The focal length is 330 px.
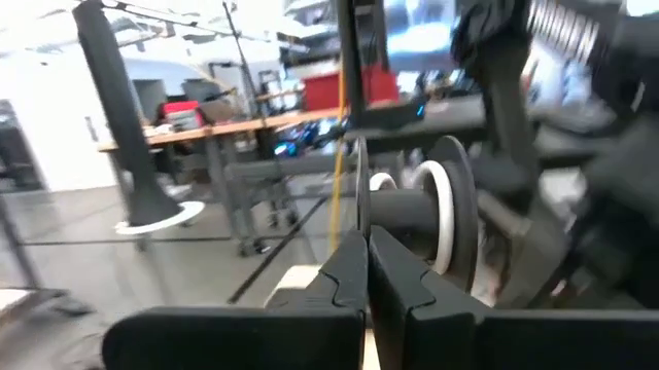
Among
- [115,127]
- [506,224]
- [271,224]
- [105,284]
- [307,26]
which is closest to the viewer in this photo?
[506,224]

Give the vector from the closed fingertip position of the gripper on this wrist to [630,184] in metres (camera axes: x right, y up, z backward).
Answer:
(0.119, 0.021, -0.032)

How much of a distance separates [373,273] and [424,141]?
72.4 cm

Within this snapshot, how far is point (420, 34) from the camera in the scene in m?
0.751

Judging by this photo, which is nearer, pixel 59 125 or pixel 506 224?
pixel 506 224

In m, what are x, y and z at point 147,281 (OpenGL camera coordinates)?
(-1.323, -0.667, -2.371)

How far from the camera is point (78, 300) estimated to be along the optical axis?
7.307 ft

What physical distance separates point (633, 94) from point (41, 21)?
6.487m

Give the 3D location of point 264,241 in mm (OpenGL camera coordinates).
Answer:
(-559, -433, -2737)

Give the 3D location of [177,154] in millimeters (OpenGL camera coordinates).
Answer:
(-1525, 332, -3275)

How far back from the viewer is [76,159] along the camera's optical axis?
5.041 m

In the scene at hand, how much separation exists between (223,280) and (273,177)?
0.772 metres

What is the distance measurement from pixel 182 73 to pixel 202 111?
2927mm

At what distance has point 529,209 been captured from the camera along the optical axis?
8.14 inches

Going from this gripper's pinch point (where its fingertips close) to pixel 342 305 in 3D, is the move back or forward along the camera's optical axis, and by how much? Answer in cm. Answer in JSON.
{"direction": "back", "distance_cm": 5.1}

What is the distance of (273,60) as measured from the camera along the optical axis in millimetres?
5326

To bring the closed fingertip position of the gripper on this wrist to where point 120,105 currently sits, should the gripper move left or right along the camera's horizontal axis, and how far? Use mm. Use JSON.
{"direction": "left", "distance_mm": 930}

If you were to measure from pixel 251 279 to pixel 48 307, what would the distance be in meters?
1.316

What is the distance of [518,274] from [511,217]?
0.122 feet

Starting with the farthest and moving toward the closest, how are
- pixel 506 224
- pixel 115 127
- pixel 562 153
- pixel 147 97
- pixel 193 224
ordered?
pixel 147 97 → pixel 193 224 → pixel 115 127 → pixel 562 153 → pixel 506 224

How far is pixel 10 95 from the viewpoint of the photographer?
461.1cm

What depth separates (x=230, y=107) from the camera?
248.1 centimetres

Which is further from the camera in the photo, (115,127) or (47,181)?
(47,181)

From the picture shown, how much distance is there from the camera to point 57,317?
207.5 cm

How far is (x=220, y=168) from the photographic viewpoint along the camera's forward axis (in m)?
2.403

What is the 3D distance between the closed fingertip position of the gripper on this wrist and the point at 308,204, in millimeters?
3332

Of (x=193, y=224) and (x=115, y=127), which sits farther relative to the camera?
(x=193, y=224)
